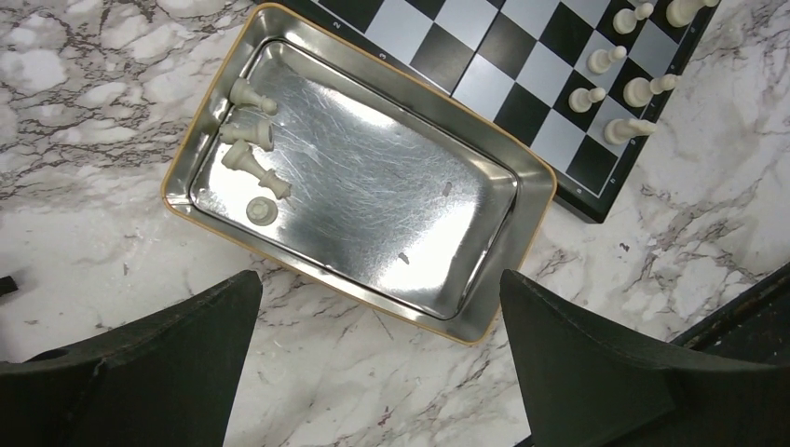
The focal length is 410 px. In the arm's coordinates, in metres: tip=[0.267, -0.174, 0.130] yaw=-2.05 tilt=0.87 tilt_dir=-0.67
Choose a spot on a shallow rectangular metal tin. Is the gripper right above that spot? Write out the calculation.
Shallow rectangular metal tin: at (407, 223)
Where the gripper would land: (347, 254)
Error right in the image ≈ 0.040 m
Error up in the image ≈ 0.021 m
Image right, in the arm's axes = (cos(yaw), sin(yaw)) = (cos(-2.05), sin(-2.05)) = (-0.461, -0.887)
Image up, in the arm's axes = (-sin(yaw), cos(yaw)) = (0.887, -0.461)
Move = error right × image right + error up × image up = 0.040 × (-0.461, -0.887) + 0.021 × (0.887, -0.461) = (0.000, -0.045) m
Target = tip + move = (0.267, -0.174) + (0.000, -0.045) = (0.267, -0.219) m
Length of the move = √(0.000² + (-0.045)²) = 0.045 m
Lined up (within 0.02 m)? 0.045 ≥ 0.02, so no
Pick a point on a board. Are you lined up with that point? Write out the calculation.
Board: at (497, 50)
Where the gripper would land: (347, 254)
Error right in the image ≈ 0.095 m
Error up in the image ≈ 0.130 m
Image right, in the arm's axes = (cos(yaw), sin(yaw)) = (cos(-2.05), sin(-2.05)) = (-0.461, -0.887)
Image up, in the arm's axes = (-sin(yaw), cos(yaw)) = (0.887, -0.461)
Move = error right × image right + error up × image up = 0.095 × (-0.461, -0.887) + 0.130 × (0.887, -0.461) = (0.072, -0.144) m
Target = tip + move = (0.267, -0.174) + (0.072, -0.144) = (0.339, -0.318) m
Length of the move = √(0.072² + (-0.144)²) = 0.161 m
Lined up (within 0.02 m)? 0.161 ≥ 0.02, so no
